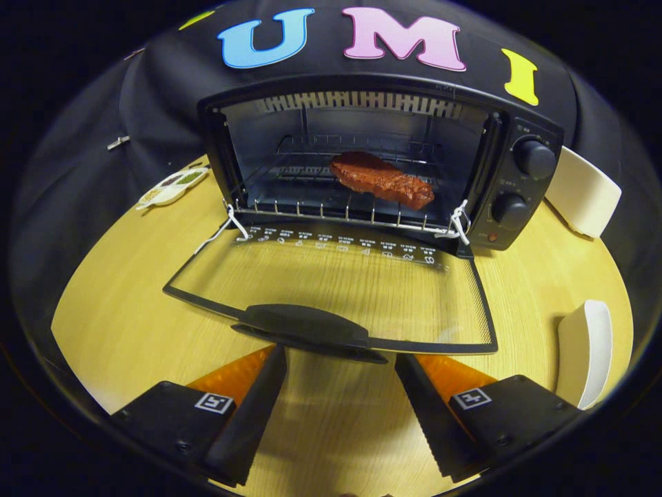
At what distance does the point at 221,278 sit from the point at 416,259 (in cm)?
20.1

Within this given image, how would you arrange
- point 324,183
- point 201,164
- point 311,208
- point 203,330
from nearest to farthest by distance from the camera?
point 203,330 < point 311,208 < point 324,183 < point 201,164

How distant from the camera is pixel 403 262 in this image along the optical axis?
0.683 feet

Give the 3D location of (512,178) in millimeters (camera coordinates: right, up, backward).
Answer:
(147, 68, -131)

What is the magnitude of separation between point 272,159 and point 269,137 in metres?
0.037

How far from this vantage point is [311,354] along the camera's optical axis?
153mm

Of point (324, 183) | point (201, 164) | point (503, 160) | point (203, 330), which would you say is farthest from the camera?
point (201, 164)

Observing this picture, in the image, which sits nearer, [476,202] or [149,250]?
[476,202]

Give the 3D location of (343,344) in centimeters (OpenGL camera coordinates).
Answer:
(0.8, -7.7, -14.4)

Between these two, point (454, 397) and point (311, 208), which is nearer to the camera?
point (454, 397)

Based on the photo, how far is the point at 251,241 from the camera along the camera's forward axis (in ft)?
0.827

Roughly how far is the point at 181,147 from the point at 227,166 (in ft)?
2.356

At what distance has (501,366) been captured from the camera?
12.1 cm

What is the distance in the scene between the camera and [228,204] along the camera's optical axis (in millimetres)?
228

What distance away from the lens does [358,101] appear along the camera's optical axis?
0.463ft

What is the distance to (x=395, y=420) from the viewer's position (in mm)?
107

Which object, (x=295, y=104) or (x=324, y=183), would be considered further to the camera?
(x=324, y=183)

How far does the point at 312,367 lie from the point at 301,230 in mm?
166

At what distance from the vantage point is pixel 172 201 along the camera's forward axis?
37.9 centimetres

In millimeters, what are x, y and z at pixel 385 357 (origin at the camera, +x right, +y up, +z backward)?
(40, -92, -145)

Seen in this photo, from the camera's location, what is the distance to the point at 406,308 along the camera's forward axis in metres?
0.174

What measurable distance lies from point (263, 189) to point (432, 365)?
0.891 ft

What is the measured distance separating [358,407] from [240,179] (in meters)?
0.265
